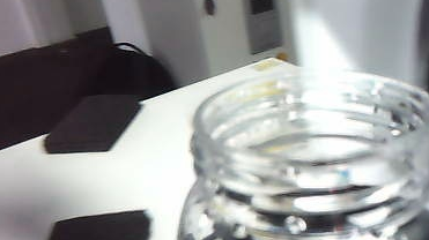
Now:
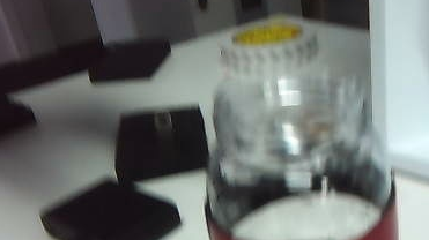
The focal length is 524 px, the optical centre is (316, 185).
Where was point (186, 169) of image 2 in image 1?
out of view
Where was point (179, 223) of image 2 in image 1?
out of view
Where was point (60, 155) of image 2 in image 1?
out of view
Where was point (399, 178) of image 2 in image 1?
out of view
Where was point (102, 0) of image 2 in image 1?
out of view
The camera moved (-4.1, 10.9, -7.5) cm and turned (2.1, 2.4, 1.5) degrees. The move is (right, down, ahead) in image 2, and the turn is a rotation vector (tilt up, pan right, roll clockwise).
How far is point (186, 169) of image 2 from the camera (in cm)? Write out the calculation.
In image 1: out of view, so can't triangulate
Estimated depth ≈ 38.8 cm
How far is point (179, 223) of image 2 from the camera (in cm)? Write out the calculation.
In image 1: out of view, so can't triangulate
Estimated depth ≈ 32.9 cm
